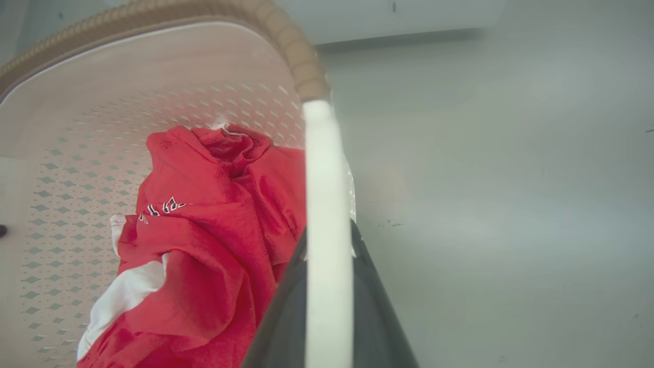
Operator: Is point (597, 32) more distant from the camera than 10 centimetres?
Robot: Yes.
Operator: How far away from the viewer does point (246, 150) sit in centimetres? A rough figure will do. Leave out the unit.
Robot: 19
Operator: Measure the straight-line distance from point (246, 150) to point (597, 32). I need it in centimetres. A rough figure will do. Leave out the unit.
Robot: 33
